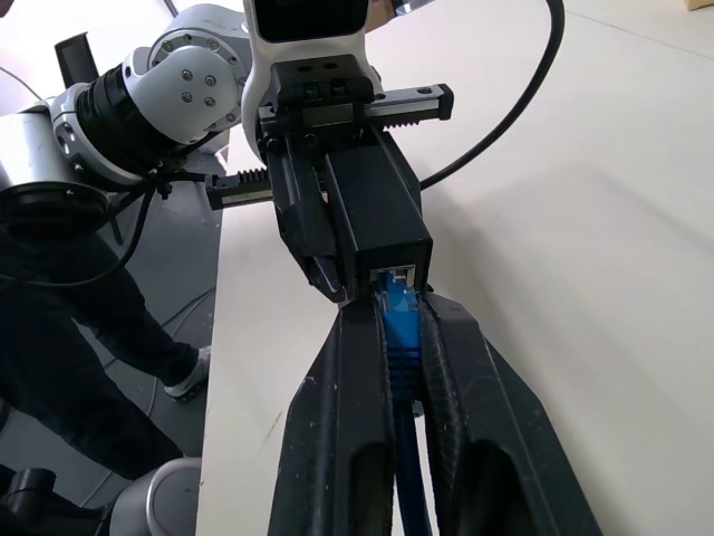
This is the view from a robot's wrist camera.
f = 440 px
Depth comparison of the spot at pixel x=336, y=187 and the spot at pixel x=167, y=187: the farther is the spot at pixel x=167, y=187.
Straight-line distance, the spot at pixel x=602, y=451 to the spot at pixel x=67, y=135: 30.3cm.
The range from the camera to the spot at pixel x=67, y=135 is 24.3cm.
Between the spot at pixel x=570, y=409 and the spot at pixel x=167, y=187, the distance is 26.5cm.
